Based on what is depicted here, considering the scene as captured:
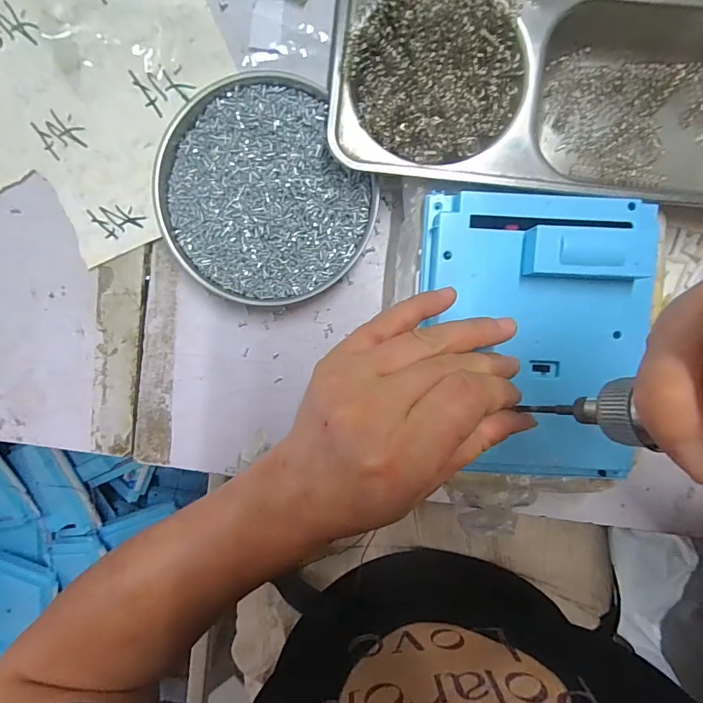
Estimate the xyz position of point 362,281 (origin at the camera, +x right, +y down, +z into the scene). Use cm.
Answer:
(0.7, -4.8, 28.7)

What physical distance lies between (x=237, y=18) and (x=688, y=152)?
0.304 meters

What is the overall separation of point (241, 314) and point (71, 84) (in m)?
0.182

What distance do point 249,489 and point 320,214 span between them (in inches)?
6.89

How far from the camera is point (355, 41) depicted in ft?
0.761

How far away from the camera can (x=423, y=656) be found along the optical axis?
0.706 ft

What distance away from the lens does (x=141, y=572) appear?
23.0 centimetres

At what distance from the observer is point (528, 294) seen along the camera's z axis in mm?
227

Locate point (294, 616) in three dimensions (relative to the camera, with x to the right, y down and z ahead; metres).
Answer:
(-0.051, 0.234, 0.364)

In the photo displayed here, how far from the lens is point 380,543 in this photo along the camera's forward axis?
0.386m

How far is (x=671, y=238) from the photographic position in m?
0.281

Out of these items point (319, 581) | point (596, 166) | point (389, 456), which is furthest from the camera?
point (319, 581)

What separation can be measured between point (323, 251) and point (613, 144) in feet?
0.639

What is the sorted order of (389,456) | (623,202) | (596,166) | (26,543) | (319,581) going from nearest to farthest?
(389,456) → (623,202) → (596,166) → (319,581) → (26,543)

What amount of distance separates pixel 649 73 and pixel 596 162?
0.194 ft

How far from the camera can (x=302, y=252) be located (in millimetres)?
277

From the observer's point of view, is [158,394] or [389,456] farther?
[158,394]

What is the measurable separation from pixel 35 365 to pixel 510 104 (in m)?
0.354

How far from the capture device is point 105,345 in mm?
288

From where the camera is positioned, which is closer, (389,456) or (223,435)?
(389,456)

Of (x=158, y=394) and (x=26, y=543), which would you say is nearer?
(x=158, y=394)

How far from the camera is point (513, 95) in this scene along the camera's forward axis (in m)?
0.240

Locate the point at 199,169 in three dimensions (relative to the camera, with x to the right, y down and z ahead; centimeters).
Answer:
(-9.8, -11.8, 26.9)
